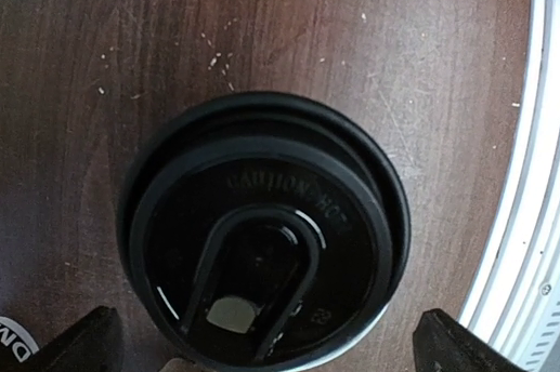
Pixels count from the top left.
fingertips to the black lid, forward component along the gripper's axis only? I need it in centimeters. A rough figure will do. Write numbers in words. one centimetre
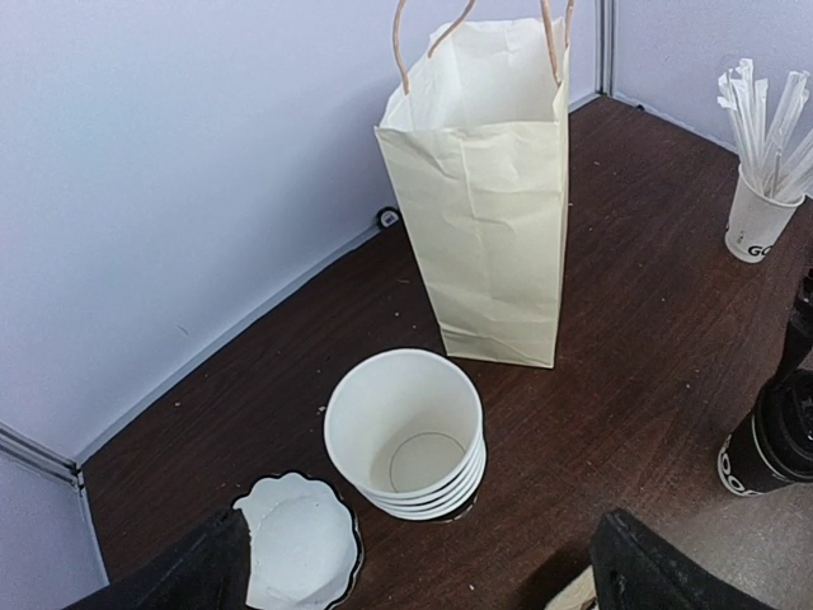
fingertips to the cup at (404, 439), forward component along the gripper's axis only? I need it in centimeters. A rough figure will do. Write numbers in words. nineteen centimetres
